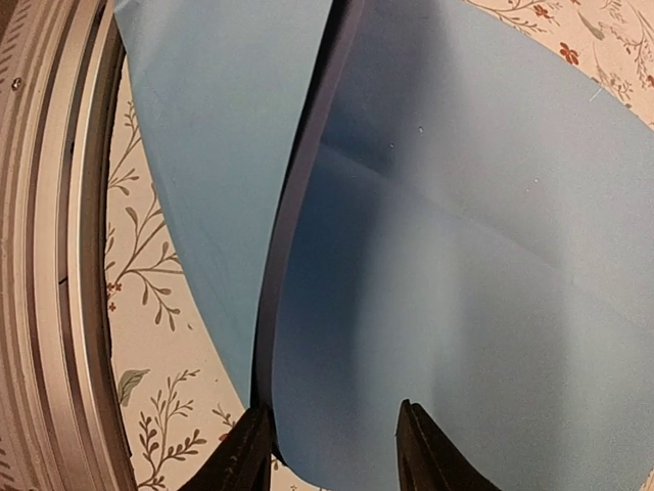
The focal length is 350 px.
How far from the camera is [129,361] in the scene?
0.474 ft

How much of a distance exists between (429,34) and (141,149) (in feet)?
0.538

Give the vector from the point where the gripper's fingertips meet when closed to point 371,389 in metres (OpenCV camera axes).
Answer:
(0.017, 0.012, 0.051)

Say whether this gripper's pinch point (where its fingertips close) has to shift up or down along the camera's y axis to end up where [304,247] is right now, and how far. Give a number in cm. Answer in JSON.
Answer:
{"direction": "up", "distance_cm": 5.1}

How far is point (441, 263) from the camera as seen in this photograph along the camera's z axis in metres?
0.150

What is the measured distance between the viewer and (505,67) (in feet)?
0.523

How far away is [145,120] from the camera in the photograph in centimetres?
15.6

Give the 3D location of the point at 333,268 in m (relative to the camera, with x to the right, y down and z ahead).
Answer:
(0.002, 0.010, 0.149)

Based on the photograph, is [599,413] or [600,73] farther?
[600,73]

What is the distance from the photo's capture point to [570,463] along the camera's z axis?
5.48 inches

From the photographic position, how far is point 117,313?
147 mm

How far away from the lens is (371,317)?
14.7 cm

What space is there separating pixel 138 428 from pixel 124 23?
0.237 meters

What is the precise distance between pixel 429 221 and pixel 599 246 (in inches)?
4.05

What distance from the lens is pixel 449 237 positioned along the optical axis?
15.1cm

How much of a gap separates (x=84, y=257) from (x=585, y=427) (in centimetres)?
28.9

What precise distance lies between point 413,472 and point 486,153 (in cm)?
14.1

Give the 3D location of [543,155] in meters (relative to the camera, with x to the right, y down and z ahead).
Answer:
(0.112, -0.046, 0.155)

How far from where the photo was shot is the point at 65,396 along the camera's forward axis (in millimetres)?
141

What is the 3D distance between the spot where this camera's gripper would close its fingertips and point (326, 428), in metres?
0.057

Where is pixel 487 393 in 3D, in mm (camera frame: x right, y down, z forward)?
(76, 71, 144)

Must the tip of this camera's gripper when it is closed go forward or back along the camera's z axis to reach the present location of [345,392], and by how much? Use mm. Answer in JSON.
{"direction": "forward", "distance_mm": 50}

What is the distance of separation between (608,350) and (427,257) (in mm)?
125
